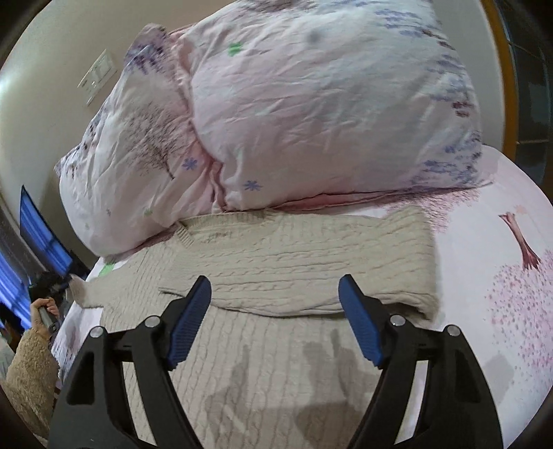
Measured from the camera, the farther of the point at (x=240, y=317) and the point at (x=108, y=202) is the point at (x=108, y=202).
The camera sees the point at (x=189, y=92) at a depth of 30 cm.
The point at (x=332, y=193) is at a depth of 30 cm.
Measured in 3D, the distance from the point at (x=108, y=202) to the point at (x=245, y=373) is 44 cm.
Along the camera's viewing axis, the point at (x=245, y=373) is 17 cm out.
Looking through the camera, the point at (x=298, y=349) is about 17 cm away.
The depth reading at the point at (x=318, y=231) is 28 cm.
